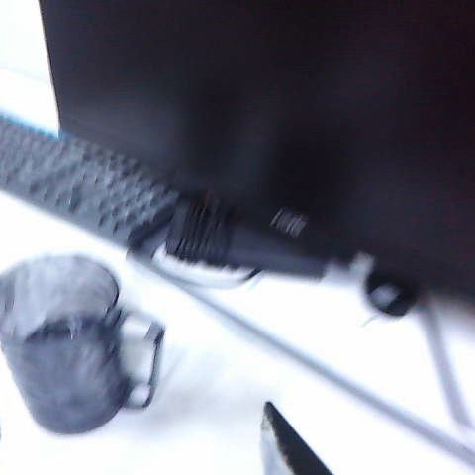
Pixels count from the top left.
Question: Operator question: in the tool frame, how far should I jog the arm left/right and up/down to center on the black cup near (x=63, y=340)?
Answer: 4.9 cm left, then 8.7 cm down

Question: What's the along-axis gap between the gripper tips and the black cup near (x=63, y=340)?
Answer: about 10.8 cm

